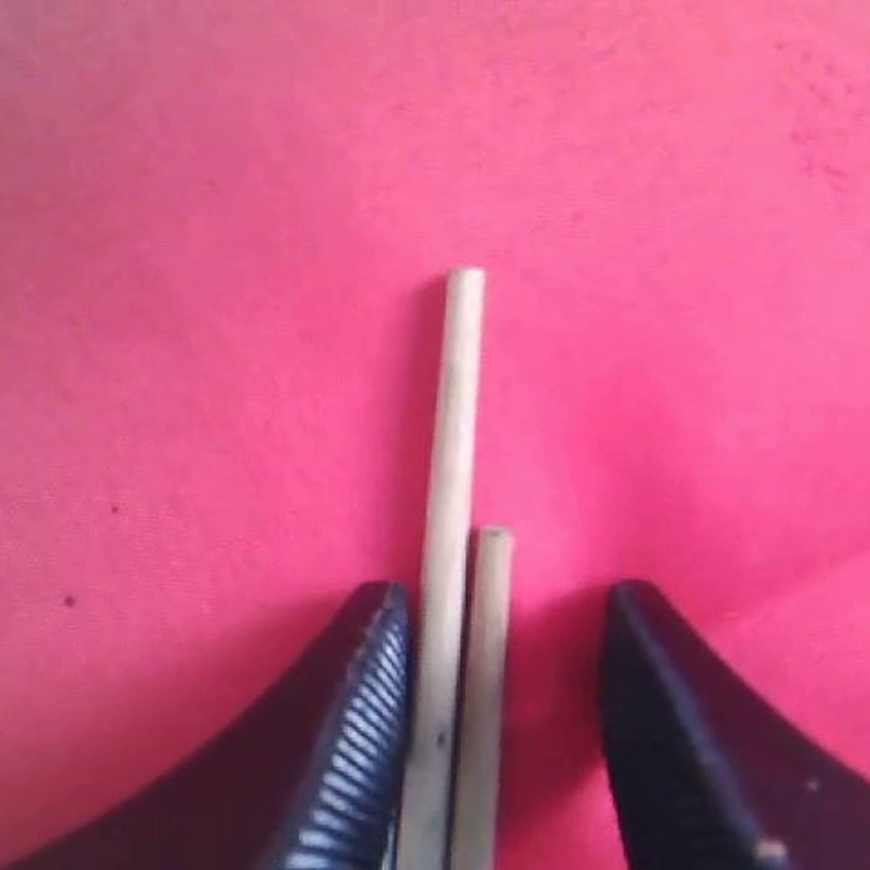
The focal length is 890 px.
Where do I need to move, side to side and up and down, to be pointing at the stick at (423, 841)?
left by 0.011 m, down by 0.015 m

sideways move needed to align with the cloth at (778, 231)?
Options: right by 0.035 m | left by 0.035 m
right by 0.035 m

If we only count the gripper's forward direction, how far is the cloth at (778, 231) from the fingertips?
0.017 m

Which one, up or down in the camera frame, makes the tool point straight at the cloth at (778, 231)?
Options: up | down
up

